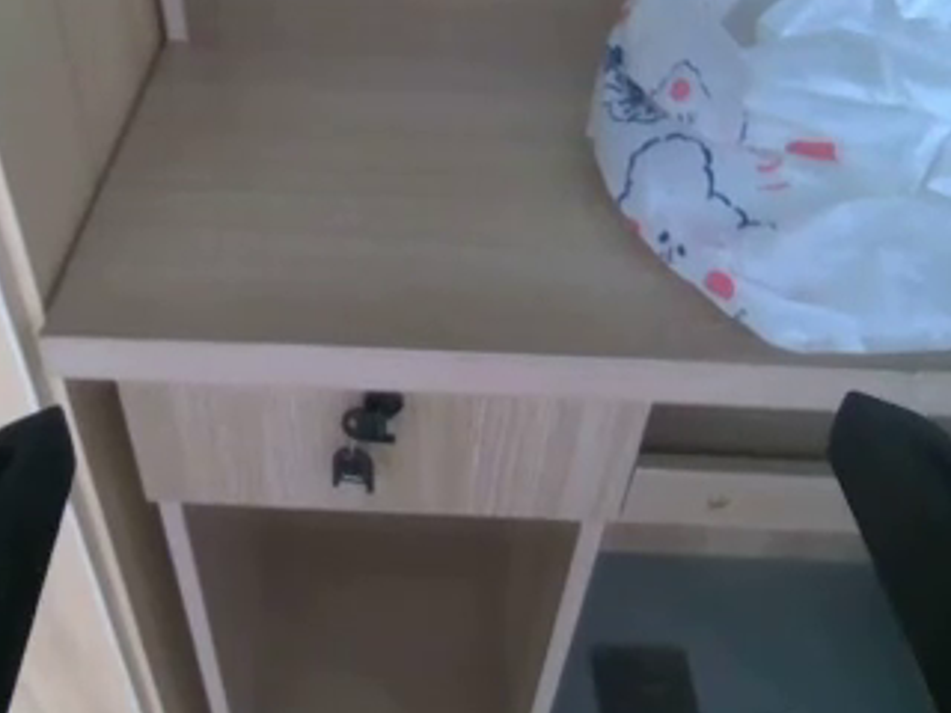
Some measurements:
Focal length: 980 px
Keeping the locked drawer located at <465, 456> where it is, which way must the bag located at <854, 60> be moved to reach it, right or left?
Left.
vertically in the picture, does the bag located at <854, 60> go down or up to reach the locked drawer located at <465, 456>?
Down.
